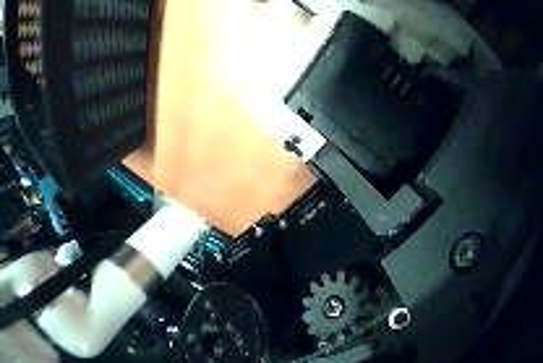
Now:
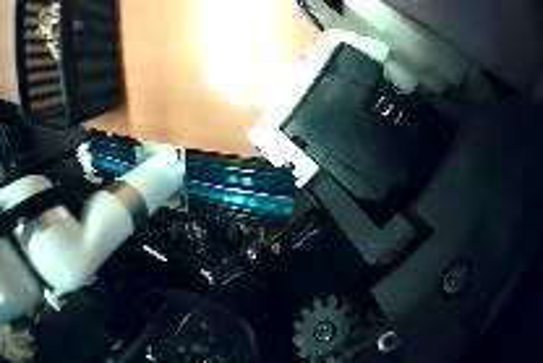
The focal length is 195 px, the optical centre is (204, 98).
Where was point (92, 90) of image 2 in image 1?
[105, 148]
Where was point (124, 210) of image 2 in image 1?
[134, 286]
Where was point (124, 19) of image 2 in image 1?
[166, 33]
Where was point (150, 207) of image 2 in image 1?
[164, 273]
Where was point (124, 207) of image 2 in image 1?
[134, 283]
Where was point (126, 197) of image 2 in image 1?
[138, 270]
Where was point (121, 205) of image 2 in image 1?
[131, 280]
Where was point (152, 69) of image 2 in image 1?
[200, 133]
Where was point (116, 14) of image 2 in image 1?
[154, 18]
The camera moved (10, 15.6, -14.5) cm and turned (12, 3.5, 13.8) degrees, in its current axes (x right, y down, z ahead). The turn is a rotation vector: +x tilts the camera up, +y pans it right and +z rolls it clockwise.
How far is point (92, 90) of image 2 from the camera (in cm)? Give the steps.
In image 1: (105, 148)
Lens distortion: too large to triangulate
Estimated depth ~ 34.8 cm
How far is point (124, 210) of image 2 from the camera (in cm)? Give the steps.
In image 1: (134, 286)
Lens distortion: too large to triangulate
Estimated depth ~ 28.6 cm
